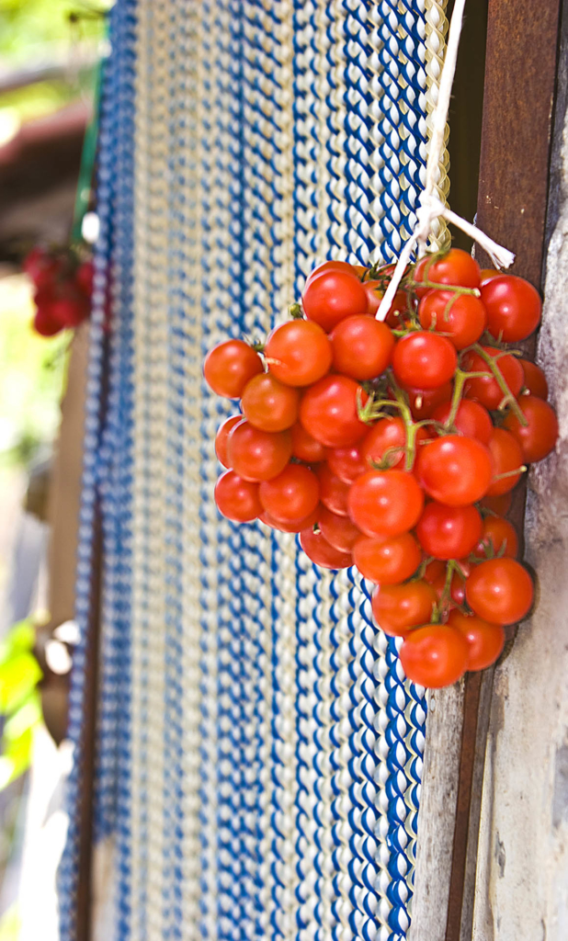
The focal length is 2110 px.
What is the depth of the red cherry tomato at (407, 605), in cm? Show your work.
Edge pixels: (372, 601), (435, 601)
True size ≈ 2.5 cm
Size in the image = 435 - 372 = 63 px
Distance from the camera = focal length · true size / size in the image = 2110 · 2.5 / 63 = 83.7 cm
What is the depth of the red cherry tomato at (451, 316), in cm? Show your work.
Edge pixels: (418, 318), (486, 318)
True size ≈ 2.6 cm
Size in the image = 486 - 418 = 68 px
Distance from the camera = focal length · true size / size in the image = 2110 · 2.6 / 68 = 80.7 cm
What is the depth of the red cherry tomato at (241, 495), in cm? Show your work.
Edge pixels: (231, 469), (231, 520)
True size ≈ 2.1 cm
Size in the image = 520 - 469 = 51 px
Distance from the camera = focal length · true size / size in the image = 2110 · 2.1 / 51 = 86.9 cm
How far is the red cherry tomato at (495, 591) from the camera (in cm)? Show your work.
Edge pixels: (465, 590), (533, 590)
True size ≈ 2.7 cm
Size in the image = 533 - 465 = 68 px
Distance from the camera = focal length · true size / size in the image = 2110 · 2.7 / 68 = 83.8 cm
